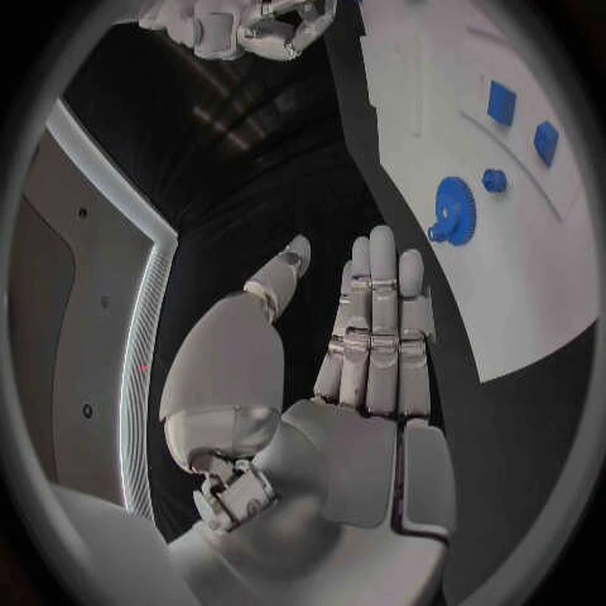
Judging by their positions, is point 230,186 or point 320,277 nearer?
point 320,277

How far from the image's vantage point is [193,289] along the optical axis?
3.486 ft

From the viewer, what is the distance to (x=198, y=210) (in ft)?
4.186

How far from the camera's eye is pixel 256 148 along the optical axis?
101.3cm

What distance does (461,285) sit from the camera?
162mm

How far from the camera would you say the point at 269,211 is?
102.3 centimetres

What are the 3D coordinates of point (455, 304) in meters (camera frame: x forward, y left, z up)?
(0.191, -0.211, -0.002)

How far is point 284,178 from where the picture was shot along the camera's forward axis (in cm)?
108.3

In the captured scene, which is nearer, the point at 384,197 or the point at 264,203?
the point at 384,197

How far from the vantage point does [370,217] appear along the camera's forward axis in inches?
30.84

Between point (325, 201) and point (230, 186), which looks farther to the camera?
point (230, 186)

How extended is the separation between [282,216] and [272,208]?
0.364 feet

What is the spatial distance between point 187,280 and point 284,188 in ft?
2.918

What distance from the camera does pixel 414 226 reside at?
0.261 m

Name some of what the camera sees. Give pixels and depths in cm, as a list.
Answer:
- gear (451, 201): 12.7 cm

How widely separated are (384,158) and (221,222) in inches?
48.23

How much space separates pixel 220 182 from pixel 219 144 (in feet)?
0.881

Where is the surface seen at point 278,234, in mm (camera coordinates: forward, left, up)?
(937, 155, 310)
